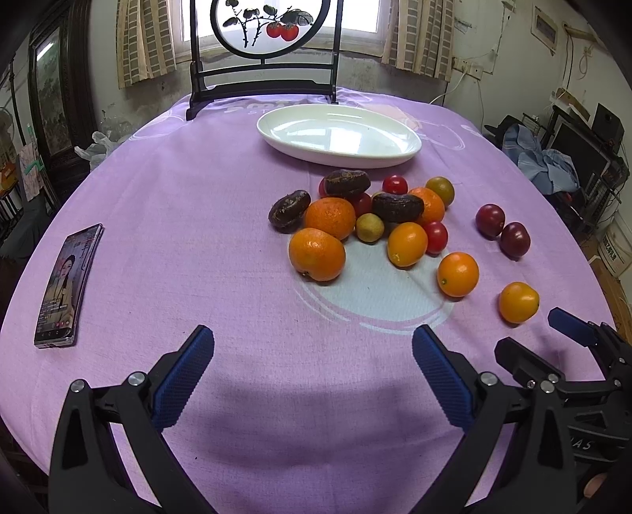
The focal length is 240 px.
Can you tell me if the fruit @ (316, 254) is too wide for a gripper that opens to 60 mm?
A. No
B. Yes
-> A
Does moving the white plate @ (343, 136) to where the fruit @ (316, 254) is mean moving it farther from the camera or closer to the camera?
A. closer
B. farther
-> A
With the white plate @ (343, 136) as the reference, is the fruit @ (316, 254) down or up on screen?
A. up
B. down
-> B
